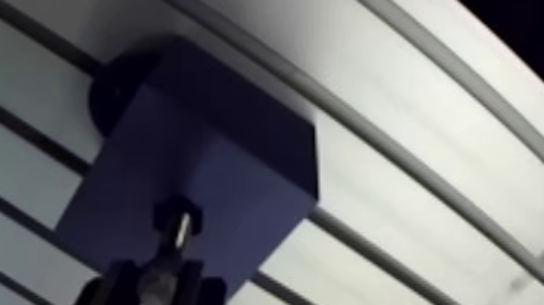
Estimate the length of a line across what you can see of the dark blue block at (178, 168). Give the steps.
Actual span: about 7.7 cm
Opposite edges: (105, 143), (308, 213)
Span in the image = sqrt((308 - 105)^2 + (213 - 143)^2) = 215 px
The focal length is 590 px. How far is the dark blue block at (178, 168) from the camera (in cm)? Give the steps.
Depth = focal length * actual span / span in the image = 590 * 7.7 / 215 = 21.1 cm
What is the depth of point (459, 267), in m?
0.30
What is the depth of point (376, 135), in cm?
27.2
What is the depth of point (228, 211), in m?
0.21
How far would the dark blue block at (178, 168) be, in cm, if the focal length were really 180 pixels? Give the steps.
Depth = focal length * actual span / span in the image = 180 * 7.7 / 215 = 6.4 cm
